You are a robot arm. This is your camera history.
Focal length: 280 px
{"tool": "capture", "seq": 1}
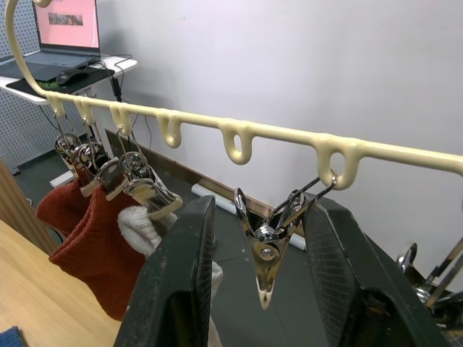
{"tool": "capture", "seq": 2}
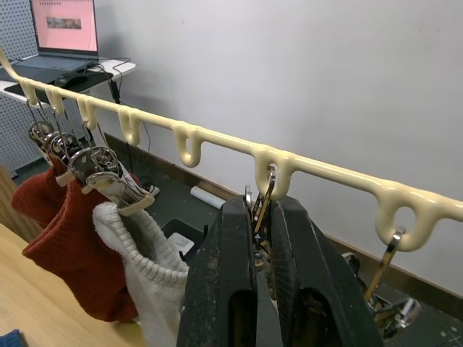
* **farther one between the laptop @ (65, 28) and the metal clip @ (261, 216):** The laptop
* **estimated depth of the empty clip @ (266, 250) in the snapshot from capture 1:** 10.2 cm
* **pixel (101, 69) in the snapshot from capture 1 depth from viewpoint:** 102.0 cm
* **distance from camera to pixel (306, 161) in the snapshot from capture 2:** 9.6 cm
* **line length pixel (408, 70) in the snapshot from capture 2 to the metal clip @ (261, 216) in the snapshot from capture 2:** 77.0 cm
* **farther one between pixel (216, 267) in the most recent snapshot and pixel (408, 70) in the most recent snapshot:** Pixel (408, 70) in the most recent snapshot
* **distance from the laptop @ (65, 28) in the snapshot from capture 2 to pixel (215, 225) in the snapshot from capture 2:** 134.4 cm
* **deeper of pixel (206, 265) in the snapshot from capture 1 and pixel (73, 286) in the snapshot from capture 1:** Pixel (73, 286) in the snapshot from capture 1
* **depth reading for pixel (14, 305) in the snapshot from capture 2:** 33.0 cm
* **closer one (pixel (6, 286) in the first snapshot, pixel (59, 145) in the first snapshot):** Pixel (59, 145) in the first snapshot
